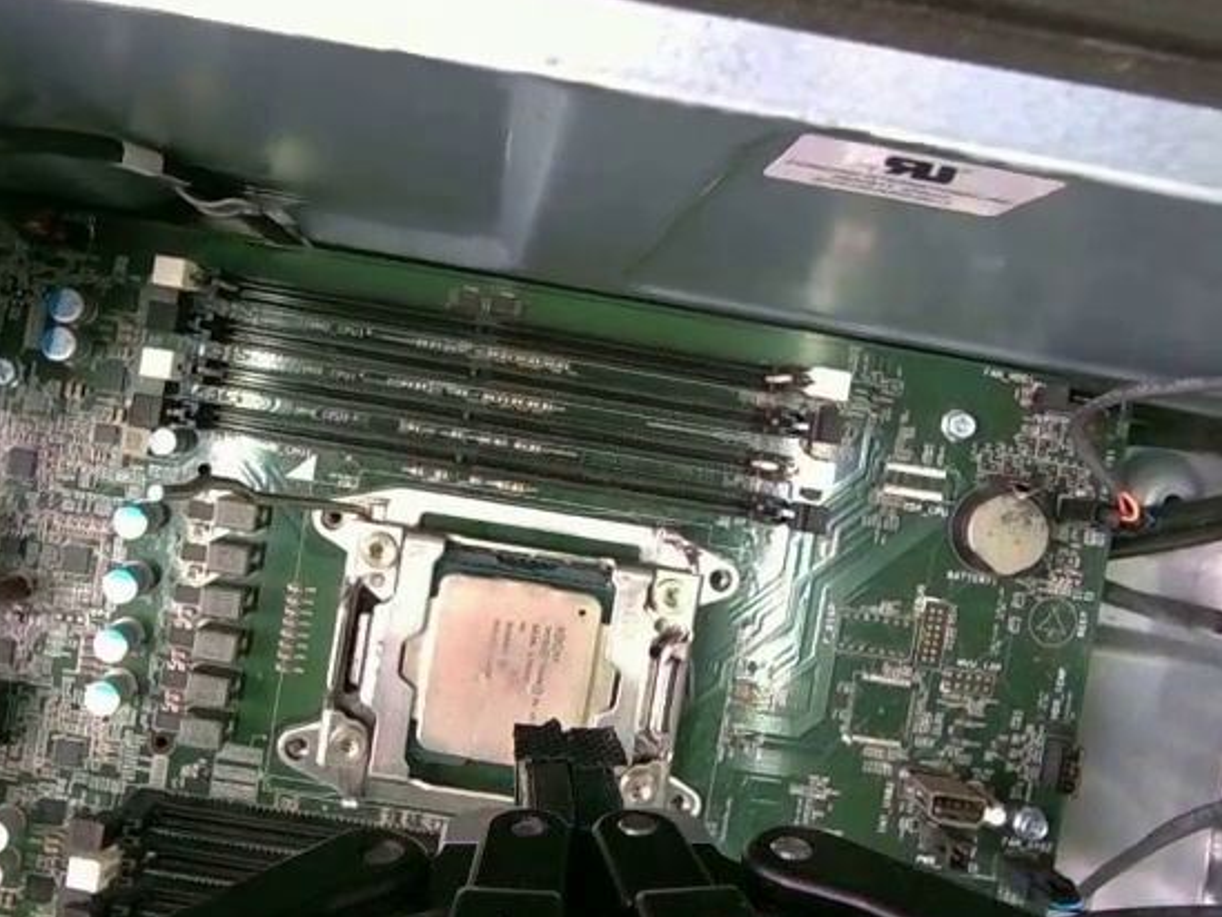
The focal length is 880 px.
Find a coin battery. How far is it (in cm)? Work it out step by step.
Pixel: (1004, 526)
Opposite edges: (951, 514), (1048, 540)
Size in the image = √((1048 − 951)² + (540 − 514)²) = 100 px
True size ≈ 2.4 cm
Distance = focal length × true size / size in the image = 880 × 2.4 / 100 = 21.1 cm
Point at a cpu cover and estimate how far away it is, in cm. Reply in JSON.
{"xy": [386, 644], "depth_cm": 20.6}
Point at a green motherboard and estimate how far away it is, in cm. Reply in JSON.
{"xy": [849, 635], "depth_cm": 21.8}
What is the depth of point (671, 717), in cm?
21.1
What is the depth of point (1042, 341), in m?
0.19
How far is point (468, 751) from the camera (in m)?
0.21
